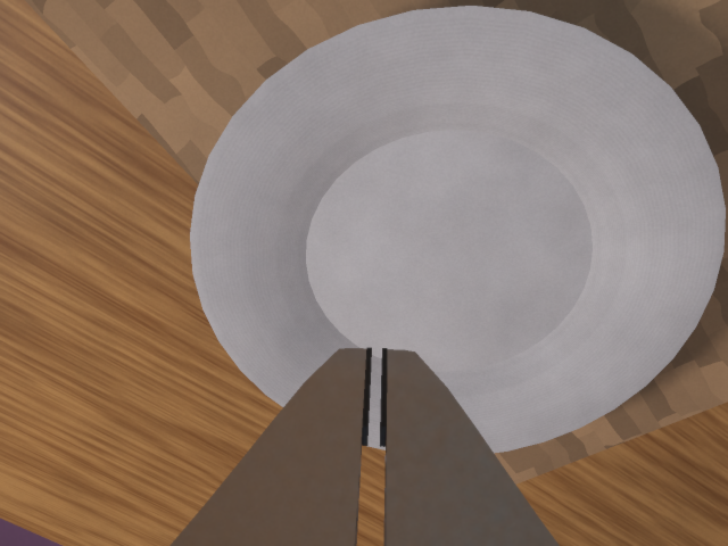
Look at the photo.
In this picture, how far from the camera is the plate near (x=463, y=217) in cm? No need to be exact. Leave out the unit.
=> 23
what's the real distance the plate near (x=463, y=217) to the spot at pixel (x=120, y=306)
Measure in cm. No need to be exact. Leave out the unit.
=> 15
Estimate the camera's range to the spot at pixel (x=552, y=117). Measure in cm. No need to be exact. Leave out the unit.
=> 20
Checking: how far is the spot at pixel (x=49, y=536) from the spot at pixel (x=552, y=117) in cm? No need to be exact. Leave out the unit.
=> 35
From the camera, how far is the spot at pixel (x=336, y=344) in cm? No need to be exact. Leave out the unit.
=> 26
